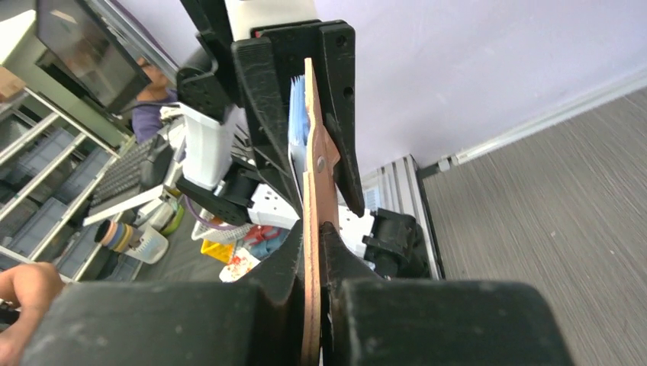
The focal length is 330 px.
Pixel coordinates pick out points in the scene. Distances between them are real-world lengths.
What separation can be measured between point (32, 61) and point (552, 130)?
4.682m

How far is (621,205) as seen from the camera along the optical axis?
1.478 ft

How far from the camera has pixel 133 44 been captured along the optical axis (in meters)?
0.608

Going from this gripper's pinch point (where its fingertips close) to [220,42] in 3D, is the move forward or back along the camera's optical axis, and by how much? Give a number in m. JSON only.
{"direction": "forward", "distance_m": 0.149}

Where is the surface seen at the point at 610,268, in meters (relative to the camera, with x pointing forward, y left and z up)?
(0.413, -0.369, -0.102)

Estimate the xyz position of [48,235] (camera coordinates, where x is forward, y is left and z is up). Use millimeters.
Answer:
(3068, 2549, -460)

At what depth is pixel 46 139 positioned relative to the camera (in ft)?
11.193

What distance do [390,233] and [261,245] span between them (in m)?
0.473

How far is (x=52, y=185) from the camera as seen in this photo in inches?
130.30

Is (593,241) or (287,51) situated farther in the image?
(593,241)

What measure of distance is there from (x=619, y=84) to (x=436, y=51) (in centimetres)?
33.6

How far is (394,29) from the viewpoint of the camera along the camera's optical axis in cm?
59.4

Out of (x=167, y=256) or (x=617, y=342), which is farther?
(x=167, y=256)

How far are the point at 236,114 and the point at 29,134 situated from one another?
403.2 cm

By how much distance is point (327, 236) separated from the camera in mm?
118

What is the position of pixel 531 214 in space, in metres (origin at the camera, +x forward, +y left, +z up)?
(0.518, -0.335, -0.044)

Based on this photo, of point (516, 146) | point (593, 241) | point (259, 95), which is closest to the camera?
point (259, 95)

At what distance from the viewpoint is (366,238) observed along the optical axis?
19.11 inches

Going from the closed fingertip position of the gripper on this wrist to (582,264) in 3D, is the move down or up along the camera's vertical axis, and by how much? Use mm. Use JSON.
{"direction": "down", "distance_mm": 85}

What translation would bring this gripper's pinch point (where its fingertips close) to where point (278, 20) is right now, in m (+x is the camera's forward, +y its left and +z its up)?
(0.065, 0.023, 0.127)

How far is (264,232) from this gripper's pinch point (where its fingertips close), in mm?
737

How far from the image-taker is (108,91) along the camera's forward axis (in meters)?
0.644

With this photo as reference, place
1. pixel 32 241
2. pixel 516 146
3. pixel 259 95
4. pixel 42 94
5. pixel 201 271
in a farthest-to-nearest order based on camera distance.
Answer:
pixel 42 94, pixel 32 241, pixel 201 271, pixel 516 146, pixel 259 95

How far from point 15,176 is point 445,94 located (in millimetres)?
4026

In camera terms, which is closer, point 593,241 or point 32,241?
point 593,241

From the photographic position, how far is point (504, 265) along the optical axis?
49.2cm

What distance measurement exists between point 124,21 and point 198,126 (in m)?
0.363
